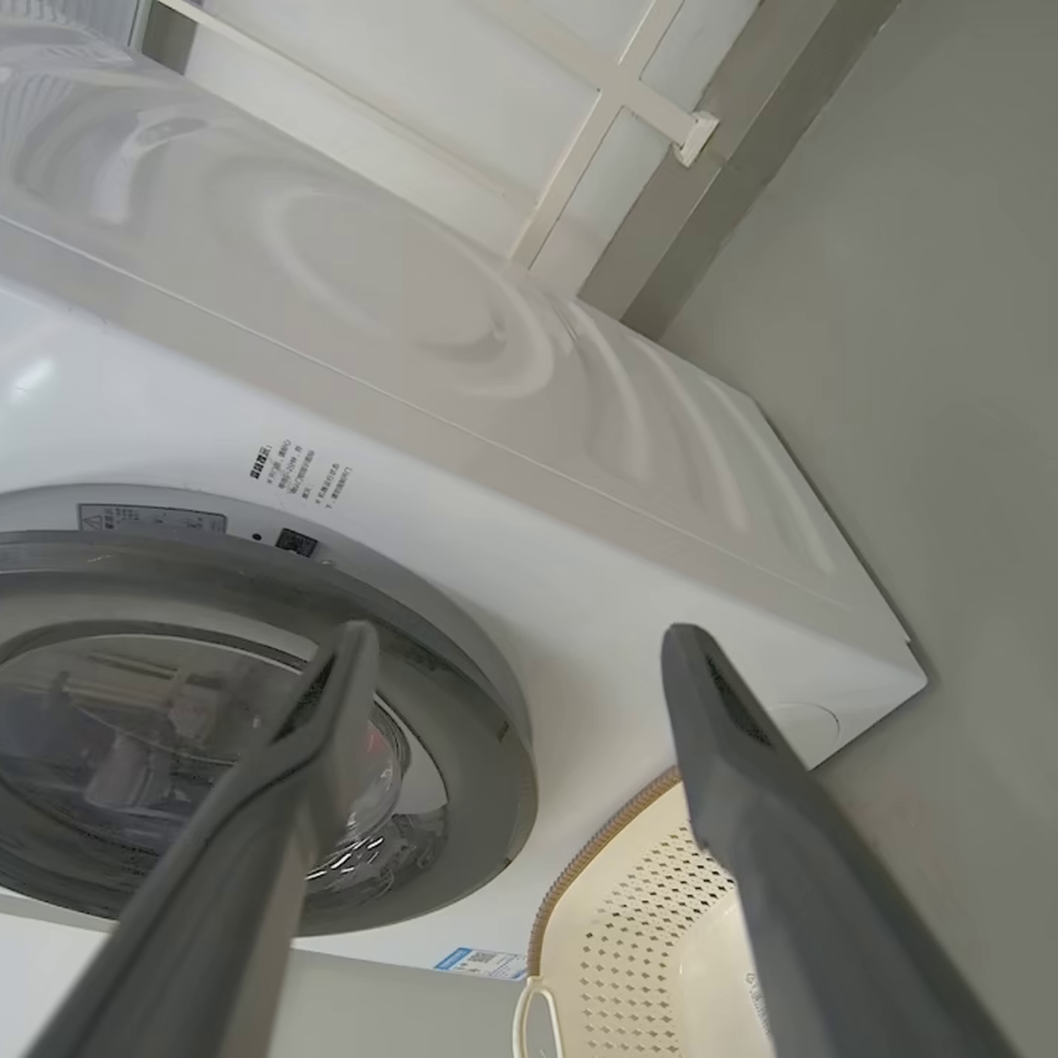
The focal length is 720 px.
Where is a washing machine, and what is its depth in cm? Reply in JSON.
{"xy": [75, 406], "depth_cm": 33.2}
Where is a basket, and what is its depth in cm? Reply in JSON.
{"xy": [644, 979], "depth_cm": 59.8}
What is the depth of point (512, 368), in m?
0.49
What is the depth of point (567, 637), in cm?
43.9
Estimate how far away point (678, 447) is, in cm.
54.3
